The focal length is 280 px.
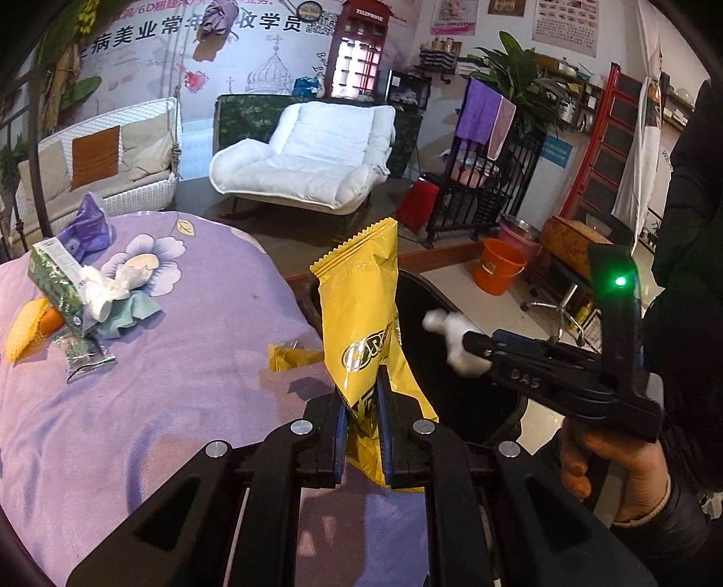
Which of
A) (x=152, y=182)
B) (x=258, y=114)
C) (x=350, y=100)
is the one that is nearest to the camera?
(x=152, y=182)

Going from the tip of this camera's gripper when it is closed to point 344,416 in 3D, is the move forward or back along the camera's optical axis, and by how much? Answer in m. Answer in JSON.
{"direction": "back", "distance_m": 0.043}

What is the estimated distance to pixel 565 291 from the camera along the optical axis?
1.455 metres

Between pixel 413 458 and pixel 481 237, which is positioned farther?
pixel 481 237

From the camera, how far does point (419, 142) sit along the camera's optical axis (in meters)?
2.526

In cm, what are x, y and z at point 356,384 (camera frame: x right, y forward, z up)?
(-0.2, 9.8, -2.9)

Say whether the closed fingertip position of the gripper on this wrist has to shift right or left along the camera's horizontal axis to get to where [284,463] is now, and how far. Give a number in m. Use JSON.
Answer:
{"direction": "left", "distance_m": 0.020}

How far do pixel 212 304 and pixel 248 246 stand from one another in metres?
0.124

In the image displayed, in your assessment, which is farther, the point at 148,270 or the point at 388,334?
the point at 148,270

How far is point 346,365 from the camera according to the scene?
0.329 ft

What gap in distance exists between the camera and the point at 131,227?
304 mm

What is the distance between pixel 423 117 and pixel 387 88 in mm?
520

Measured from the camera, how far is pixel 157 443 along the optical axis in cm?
13.4

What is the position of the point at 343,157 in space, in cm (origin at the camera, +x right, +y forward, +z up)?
(-11.9, 152.5, 88.8)

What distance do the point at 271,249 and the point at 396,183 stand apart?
174.4cm

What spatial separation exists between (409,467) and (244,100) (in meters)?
2.297

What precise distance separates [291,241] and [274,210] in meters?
0.391

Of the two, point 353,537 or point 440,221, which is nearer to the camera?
point 353,537

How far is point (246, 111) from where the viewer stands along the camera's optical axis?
1.571 meters

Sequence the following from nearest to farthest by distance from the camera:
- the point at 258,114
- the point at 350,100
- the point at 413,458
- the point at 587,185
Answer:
the point at 413,458, the point at 587,185, the point at 258,114, the point at 350,100

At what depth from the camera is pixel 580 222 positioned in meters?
1.181

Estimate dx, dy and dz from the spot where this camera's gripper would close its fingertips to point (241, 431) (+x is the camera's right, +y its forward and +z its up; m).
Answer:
(-0.082, 0.031, -0.052)

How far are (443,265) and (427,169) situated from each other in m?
1.430

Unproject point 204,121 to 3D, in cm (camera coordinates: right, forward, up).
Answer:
(-135.6, 170.0, 156.1)

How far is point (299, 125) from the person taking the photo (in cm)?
152.4

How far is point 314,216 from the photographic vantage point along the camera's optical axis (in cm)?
156.8

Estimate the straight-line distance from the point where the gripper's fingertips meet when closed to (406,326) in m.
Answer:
0.336
